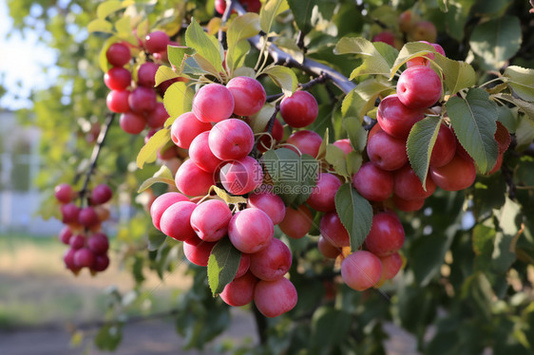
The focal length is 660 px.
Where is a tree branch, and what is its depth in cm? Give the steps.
Pixel: (305, 64)
Opposite edges: (234, 8), (352, 89)
Size in the image = √((352 − 234)² + (89 − 8)²) = 143 px
True size ≈ 11.7 cm
Depth = focal length × true size ÷ size in the image = 660 × 11.7 ÷ 143 = 54.0 cm
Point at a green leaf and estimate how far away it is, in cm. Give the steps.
Pixel: (475, 126)
Opposite edges: (467, 91), (487, 171)
Size in the image = √((487 − 467)² + (171 − 91)²) = 82 px
True size ≈ 5.2 cm
Depth = focal length × true size ÷ size in the image = 660 × 5.2 ÷ 82 = 41.9 cm
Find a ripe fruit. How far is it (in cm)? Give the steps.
Pixel: (251, 230)
Opposite edges: (230, 240), (271, 220)
Size in the image = √((271 − 230)² + (240 − 220)²) = 46 px
True size ≈ 2.8 cm
Depth = focal length × true size ÷ size in the image = 660 × 2.8 ÷ 46 = 40.2 cm
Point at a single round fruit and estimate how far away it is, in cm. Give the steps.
Pixel: (396, 117)
Opposite edges: (376, 116), (422, 119)
Size in the image = √((422 − 376)² + (119 − 116)²) = 46 px
True size ≈ 3.0 cm
Depth = focal length × true size ÷ size in the image = 660 × 3.0 ÷ 46 = 43.0 cm
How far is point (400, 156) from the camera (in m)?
0.45
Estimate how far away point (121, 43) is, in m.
0.64
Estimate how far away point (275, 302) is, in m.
0.44
